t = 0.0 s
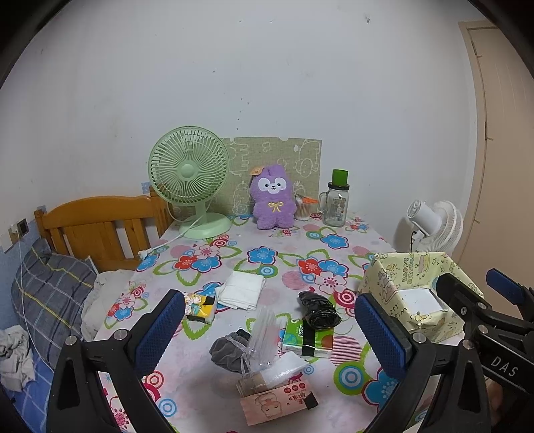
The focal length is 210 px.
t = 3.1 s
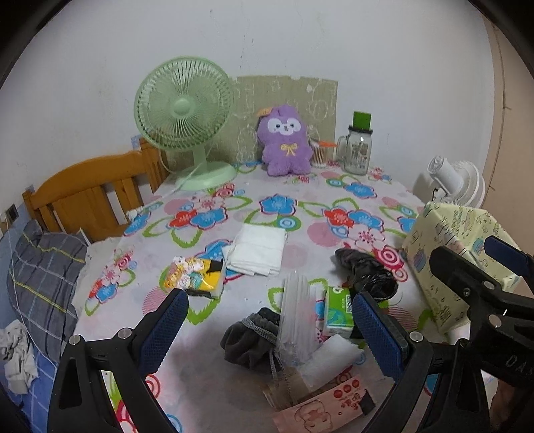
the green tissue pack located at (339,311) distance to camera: 7.6 inches.
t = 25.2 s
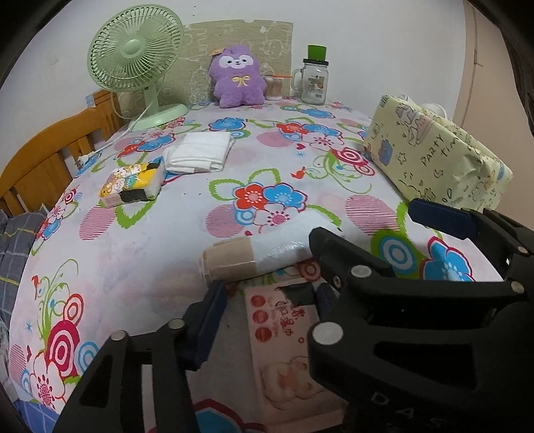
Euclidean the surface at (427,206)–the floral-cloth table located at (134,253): 9.1 inches.
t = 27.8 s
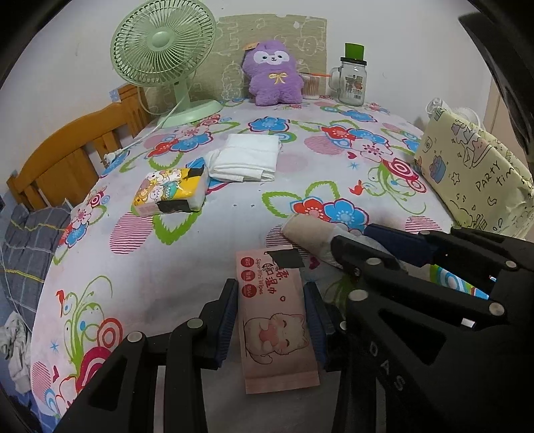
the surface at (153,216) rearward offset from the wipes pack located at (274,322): 3.3 inches.
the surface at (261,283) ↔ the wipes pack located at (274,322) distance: 1.0 inches.
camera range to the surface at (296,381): 3.4 inches.
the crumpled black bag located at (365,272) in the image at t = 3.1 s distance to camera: 7.8 inches.
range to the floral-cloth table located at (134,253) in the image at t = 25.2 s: 5.7 inches.
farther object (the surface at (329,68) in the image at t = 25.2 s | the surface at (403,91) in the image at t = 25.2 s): The surface at (403,91) in the image at t = 25.2 s.
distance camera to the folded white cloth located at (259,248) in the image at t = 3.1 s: 10.9 inches.
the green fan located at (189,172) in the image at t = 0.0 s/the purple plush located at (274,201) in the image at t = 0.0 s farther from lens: The purple plush.
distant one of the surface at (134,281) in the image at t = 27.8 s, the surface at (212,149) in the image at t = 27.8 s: The surface at (212,149) in the image at t = 27.8 s.
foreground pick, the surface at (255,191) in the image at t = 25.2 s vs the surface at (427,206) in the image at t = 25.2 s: The surface at (427,206) in the image at t = 25.2 s.
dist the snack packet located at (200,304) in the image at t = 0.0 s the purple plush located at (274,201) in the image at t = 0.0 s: 16.0 inches.
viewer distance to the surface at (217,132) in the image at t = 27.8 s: 12.9 inches.
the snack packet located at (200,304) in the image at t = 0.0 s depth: 12.8 inches.
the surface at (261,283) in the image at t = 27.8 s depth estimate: 4.8 inches.
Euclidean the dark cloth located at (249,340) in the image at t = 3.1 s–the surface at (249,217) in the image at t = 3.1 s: 9.9 inches.
